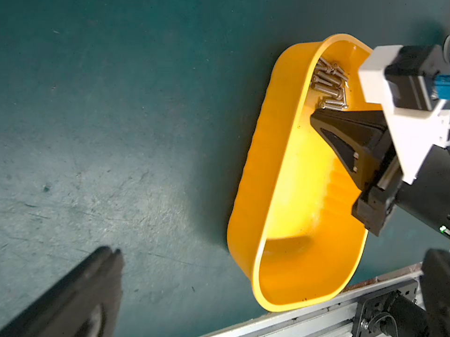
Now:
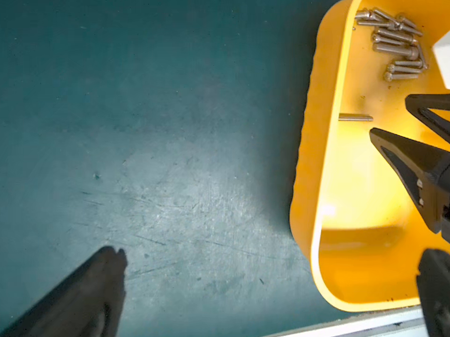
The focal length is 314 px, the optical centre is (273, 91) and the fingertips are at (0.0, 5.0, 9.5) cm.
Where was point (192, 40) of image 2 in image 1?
[165, 60]
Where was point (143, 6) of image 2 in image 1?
[122, 20]
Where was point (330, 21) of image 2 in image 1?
[288, 61]
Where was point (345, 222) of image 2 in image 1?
[274, 232]
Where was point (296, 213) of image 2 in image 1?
[236, 224]
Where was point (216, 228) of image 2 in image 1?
[160, 241]
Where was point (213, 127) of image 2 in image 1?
[171, 144]
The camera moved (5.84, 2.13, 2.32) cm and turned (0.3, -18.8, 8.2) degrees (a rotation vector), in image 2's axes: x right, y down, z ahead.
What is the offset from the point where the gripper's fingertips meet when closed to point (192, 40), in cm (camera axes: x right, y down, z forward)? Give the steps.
Same point in image 1: (165, 60)
Lens distortion: small
Corrected for the turn = (165, 60) rotated by (-0.3, 18.8, -8.2) degrees = (269, 71)
Shift in x = 269 - 192 = 77 px
Pixels from centre = 269 - 273 = -4 px
Depth = (focal length × move right - pixels from centre × move ahead) / shift = (314 × 5.84 - (-4) × 2.32) / 77 = (1833.76 - (-9.28)) / 77 = 1843.04 / 77 = 23.9 cm
Right of the camera ≈ -6.1 cm
Down from the camera ≈ -3.6 cm
From the fingertips = (right, down, depth) - fingertips = (-6.1, -3.6, 23.9) - (0.0, 5.0, 9.5) = (-6.1, -8.6, 14.4) cm
Would the fingertips close on that exact spot? no
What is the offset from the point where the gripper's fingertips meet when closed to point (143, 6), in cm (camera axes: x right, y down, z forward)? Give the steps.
Same point in image 1: (122, 20)
Lens distortion: small
Corrected for the turn = (122, 20) rotated by (-0.3, 18.8, -8.2) degrees = (228, 42)
Shift in x = 228 - 143 = 85 px
Pixels from centre = 228 - 273 = -45 px
Depth = (focal length × move right - pixels from centre × move ahead) / shift = (314 × 5.84 - (-45) × 2.32) / 85 = (1833.76 - (-104.4)) / 85 = 1938.16 / 85 = 22.8 cm
Right of the camera ≈ -9.4 cm
Down from the camera ≈ -5.7 cm
From the fingertips = (right, down, depth) - fingertips = (-9.4, -5.7, 22.8) - (0.0, 5.0, 9.5) = (-9.4, -10.7, 13.3) cm
Would the fingertips close on that exact spot? no
